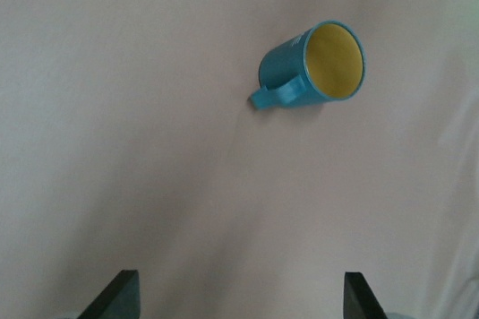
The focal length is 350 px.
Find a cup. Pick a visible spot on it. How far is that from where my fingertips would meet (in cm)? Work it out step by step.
Where the fingertips would meet: at (242, 278), depth ≈ 16.4 cm
Cup: at (318, 67), depth ≈ 38.8 cm
Ahead = object depth - fingertip depth = 38.8 - 16.4 = 22.4 cm
Right of the fingertips ≈ 7.1 cm
Down from the fingertips ≈ -15.1 cm
Total distance = √(ahead² + right² + down²) = √(22.4² + 7.1² + (-15.1)²) = 27.9 cm
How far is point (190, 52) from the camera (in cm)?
36.7
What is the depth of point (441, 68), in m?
0.59
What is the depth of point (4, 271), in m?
0.28
